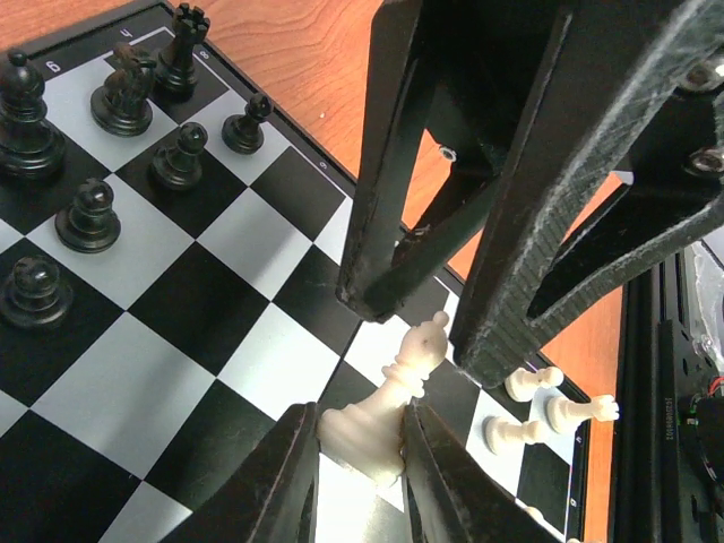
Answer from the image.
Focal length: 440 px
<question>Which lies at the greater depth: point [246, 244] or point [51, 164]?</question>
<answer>point [246, 244]</answer>
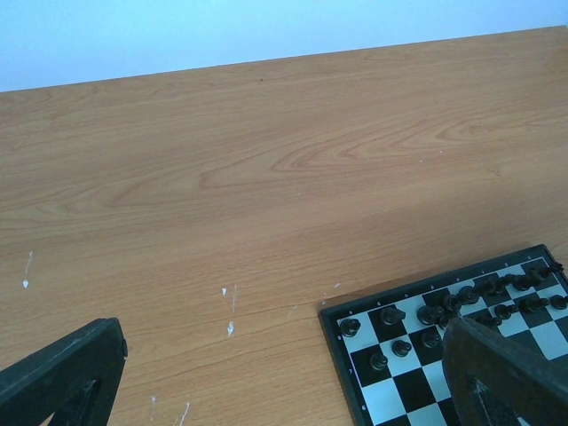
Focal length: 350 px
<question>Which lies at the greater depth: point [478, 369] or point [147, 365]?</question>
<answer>point [147, 365]</answer>
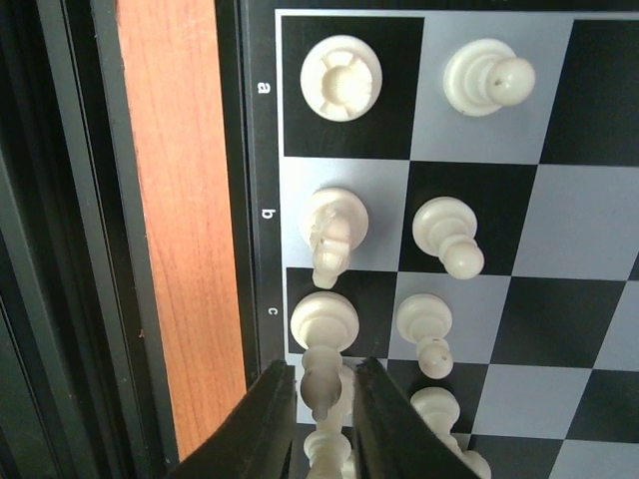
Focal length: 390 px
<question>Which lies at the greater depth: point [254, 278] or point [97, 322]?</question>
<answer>point [97, 322]</answer>
